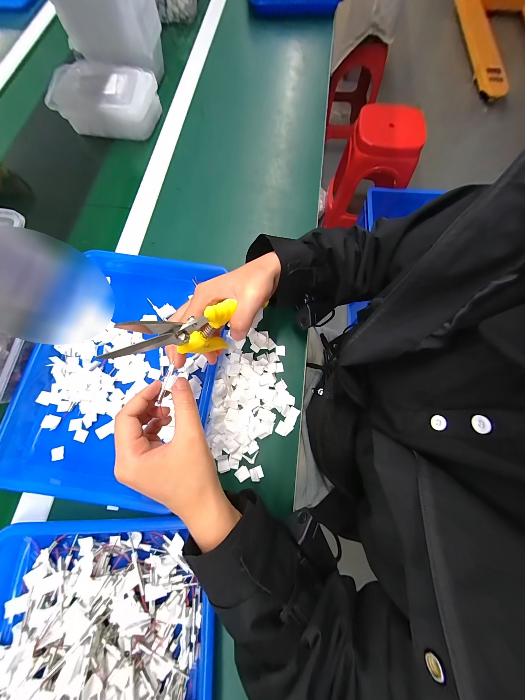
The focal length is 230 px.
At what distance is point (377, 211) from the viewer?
103.5 centimetres

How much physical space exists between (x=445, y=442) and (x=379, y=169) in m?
1.204

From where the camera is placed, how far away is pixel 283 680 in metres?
0.186

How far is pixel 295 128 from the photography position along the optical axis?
0.485 metres

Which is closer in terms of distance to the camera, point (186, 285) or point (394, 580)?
point (394, 580)

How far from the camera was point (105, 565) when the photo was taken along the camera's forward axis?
25.5cm

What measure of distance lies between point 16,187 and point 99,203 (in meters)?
0.711

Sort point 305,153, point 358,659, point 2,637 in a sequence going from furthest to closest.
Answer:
1. point 305,153
2. point 2,637
3. point 358,659

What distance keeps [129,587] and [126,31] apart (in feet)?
2.872

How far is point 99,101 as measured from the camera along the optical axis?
422mm

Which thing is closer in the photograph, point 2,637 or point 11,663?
point 11,663

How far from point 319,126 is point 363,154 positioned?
1.905ft

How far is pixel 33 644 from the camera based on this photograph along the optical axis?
0.228 metres

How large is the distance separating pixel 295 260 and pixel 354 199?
1.512 metres

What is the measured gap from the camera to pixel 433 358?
0.201 metres

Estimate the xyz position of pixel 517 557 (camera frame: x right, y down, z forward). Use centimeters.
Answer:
(13.0, 10.6, 11.7)

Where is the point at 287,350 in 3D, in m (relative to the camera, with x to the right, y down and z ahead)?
(0.038, 0.001, 0.344)

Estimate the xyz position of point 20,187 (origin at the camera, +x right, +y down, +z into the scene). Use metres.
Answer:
(-0.987, -0.661, 0.931)

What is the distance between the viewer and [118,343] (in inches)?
13.01

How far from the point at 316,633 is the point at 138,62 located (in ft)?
3.063

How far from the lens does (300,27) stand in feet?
2.019

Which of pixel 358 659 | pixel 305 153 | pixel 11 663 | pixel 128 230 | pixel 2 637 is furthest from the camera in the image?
pixel 128 230

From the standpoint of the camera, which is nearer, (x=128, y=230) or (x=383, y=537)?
(x=383, y=537)
